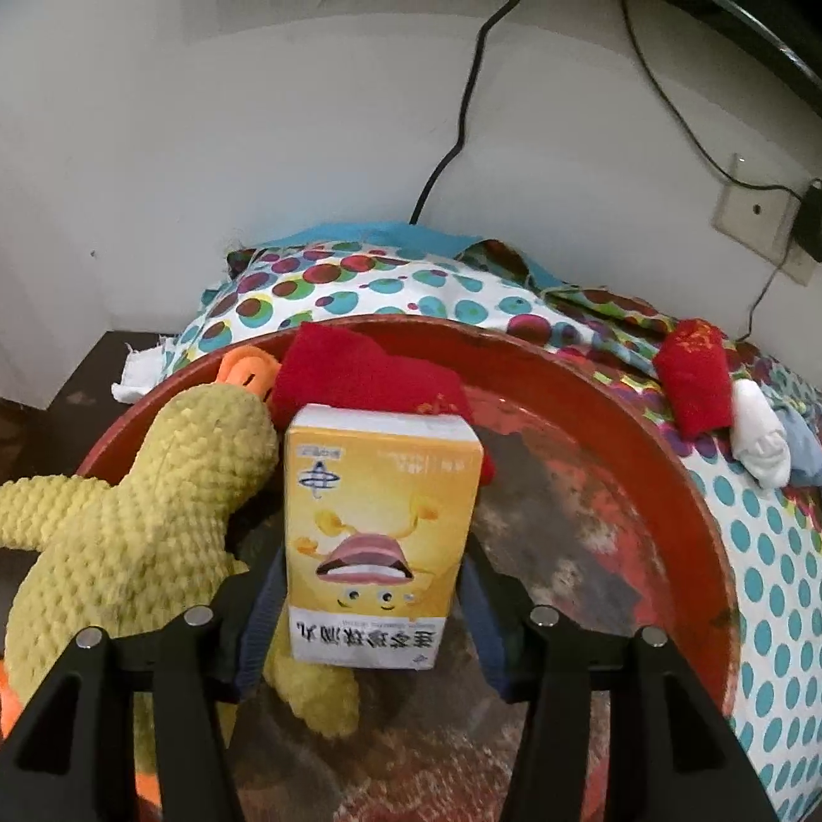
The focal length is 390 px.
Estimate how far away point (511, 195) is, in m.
0.28
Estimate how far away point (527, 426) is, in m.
0.21
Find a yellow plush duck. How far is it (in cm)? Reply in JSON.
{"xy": [129, 554], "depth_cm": 10.0}
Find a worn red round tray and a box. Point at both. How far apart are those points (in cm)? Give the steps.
Worn red round tray: at (590, 509), depth ≈ 18.2 cm
Box: at (379, 489), depth ≈ 9.9 cm
Offset across the image ≈ 11.8 cm
Depth offset = 18.2 - 9.9 = 8.3 cm
Distance = √(offset across the image² + depth offset²) = √(11.8² + 8.3²) = 14.4 cm
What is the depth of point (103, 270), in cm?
42.9
